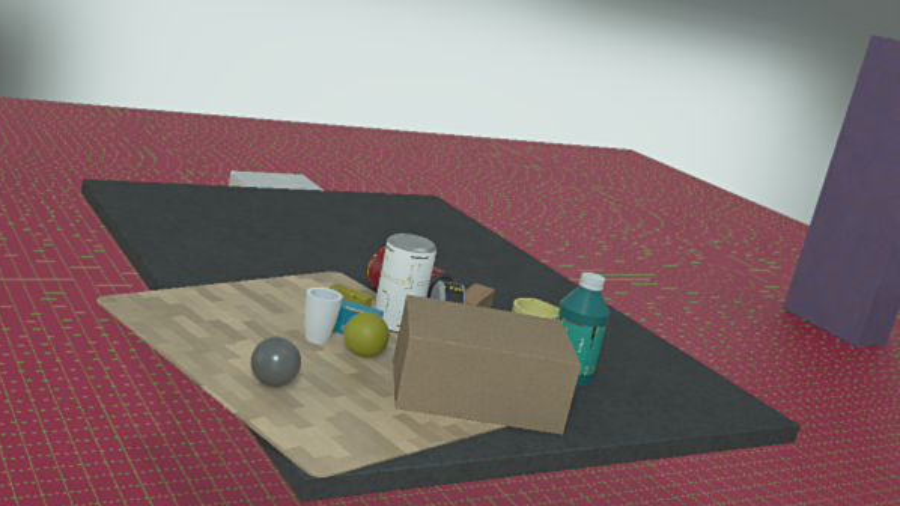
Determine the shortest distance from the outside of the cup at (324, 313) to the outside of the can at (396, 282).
0.084 meters
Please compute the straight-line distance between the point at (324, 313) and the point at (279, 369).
0.162 meters
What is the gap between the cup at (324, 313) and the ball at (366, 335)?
0.017 meters
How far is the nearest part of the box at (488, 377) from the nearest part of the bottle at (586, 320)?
0.034 meters
